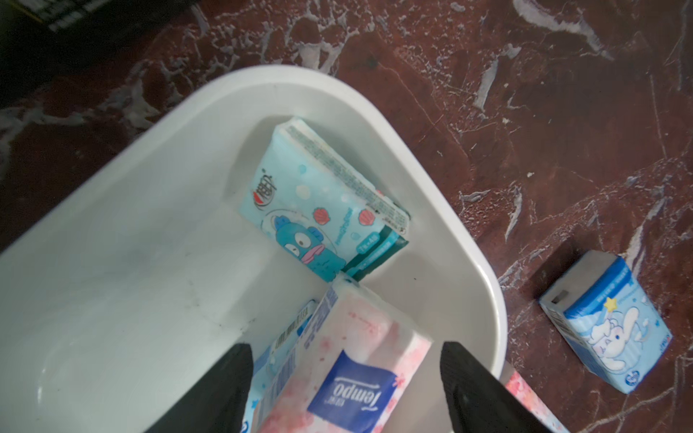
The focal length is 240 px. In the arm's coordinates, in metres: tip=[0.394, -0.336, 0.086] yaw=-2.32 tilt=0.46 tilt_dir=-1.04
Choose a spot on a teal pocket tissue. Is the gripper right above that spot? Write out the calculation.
Teal pocket tissue: at (311, 202)
Where the gripper would land: (344, 342)
Gap right in the image: about -0.014 m
Gap up in the image: about 0.056 m
Image right, in the arm's axes = (cos(yaw), sin(yaw)) = (cos(-2.32), sin(-2.32)) = (-0.681, -0.732)
Image up, in the arm's axes = (-sin(yaw), cos(yaw)) = (0.732, -0.681)
Move = gap right * image right + gap up * image up = -0.014 * (-0.681, -0.732) + 0.056 * (0.732, -0.681) = (0.051, -0.028) m
Target = tip + move = (0.394, -0.336) + (0.051, -0.028) = (0.445, -0.364) m
Length of the move = sqrt(0.051^2 + (-0.028)^2) = 0.058 m
Lined up (within 0.02 m)? 0.058 >= 0.02, so no
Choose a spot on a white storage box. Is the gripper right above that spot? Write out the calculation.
White storage box: at (143, 278)
Where the gripper would land: (344, 342)
Gap right in the image: about -0.111 m
Gap up in the image: about 0.015 m
Image right, in the arm's axes = (cos(yaw), sin(yaw)) = (cos(-2.32), sin(-2.32)) = (-0.681, -0.732)
Image up, in the arm's axes = (-sin(yaw), cos(yaw)) = (0.732, -0.681)
Move = gap right * image right + gap up * image up = -0.111 * (-0.681, -0.732) + 0.015 * (0.732, -0.681) = (0.087, 0.071) m
Target = tip + move = (0.394, -0.336) + (0.087, 0.071) = (0.481, -0.265) m
Length of the move = sqrt(0.087^2 + 0.071^2) = 0.112 m
Lined up (within 0.02 m)? 0.112 >= 0.02, so no
